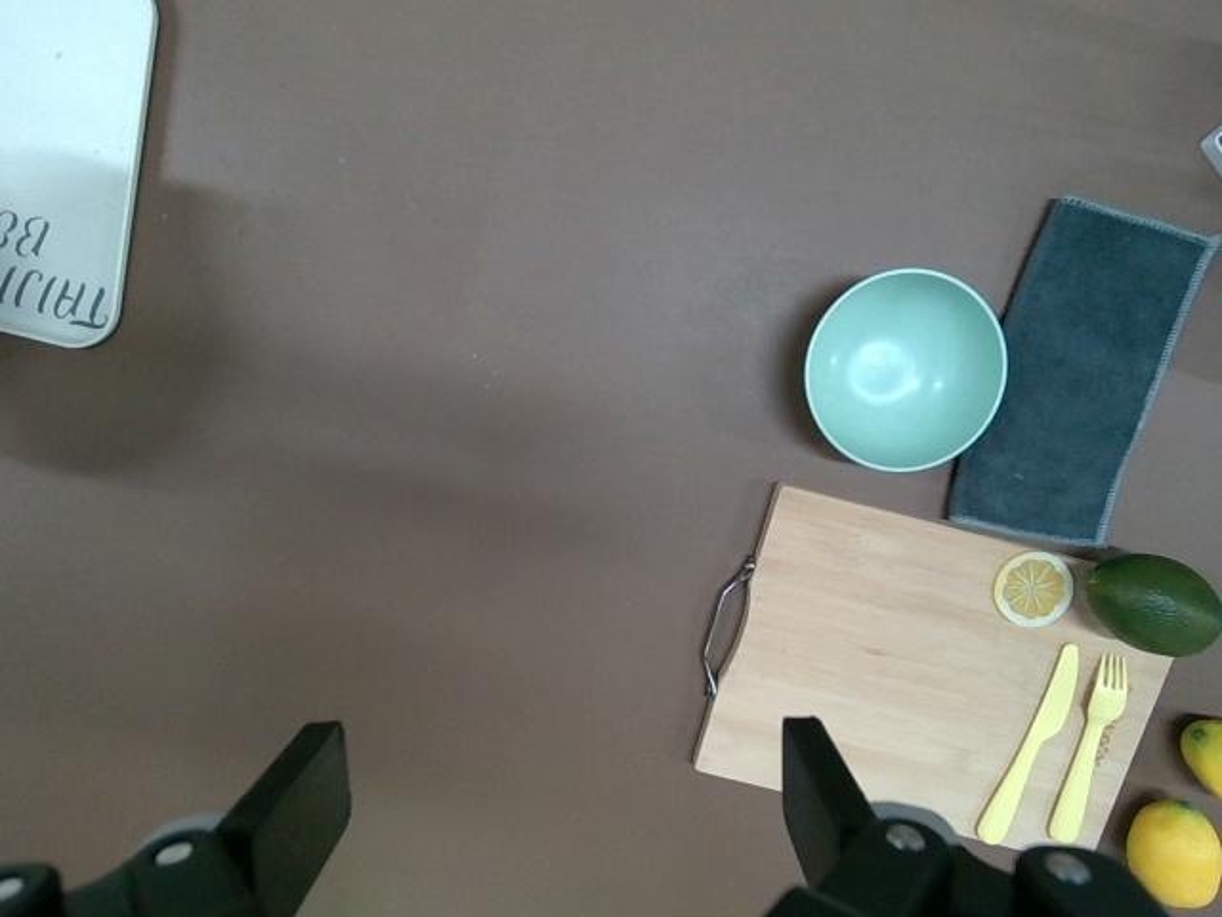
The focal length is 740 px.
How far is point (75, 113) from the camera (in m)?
0.516
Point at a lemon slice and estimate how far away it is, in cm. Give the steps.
Pixel: (1033, 583)
Endpoints: (993, 589), (1072, 589)
Size in the image = 1072 - 993 = 79 px
Real size: about 5.8 cm
Depth = focal length * real size / size in the image = 740 * 5.8 / 79 = 54.3 cm
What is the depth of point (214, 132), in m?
0.518
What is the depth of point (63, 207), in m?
0.526
